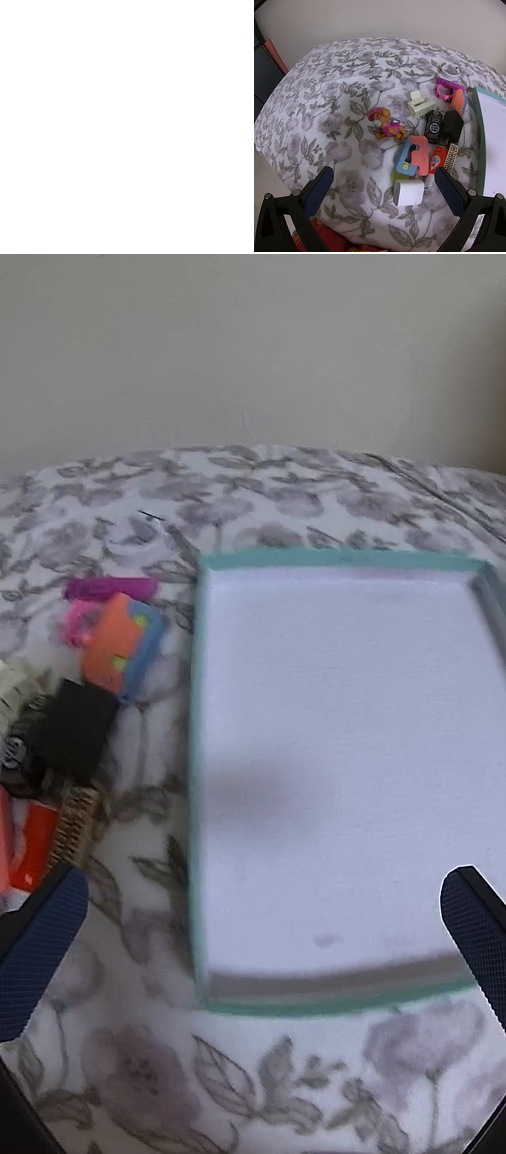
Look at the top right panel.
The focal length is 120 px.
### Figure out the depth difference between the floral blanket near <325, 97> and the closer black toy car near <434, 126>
Approx. 11.5 centimetres

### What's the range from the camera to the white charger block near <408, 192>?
Approx. 15.2 centimetres

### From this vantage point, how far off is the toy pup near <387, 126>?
Approx. 21.3 centimetres

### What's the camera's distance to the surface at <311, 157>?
Approx. 23.8 centimetres

